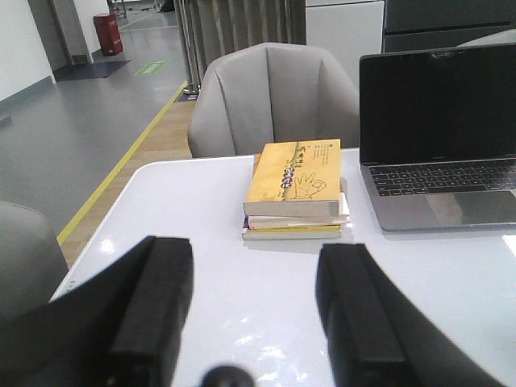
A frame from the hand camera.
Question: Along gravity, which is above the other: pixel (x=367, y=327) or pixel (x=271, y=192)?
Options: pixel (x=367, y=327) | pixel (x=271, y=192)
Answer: pixel (x=367, y=327)

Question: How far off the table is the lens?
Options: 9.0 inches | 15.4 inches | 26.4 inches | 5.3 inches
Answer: 15.4 inches

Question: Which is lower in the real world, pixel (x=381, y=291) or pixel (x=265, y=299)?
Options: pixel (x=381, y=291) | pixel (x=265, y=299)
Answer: pixel (x=265, y=299)

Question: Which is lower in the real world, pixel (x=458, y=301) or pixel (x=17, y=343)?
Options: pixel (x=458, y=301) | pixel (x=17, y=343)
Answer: pixel (x=458, y=301)

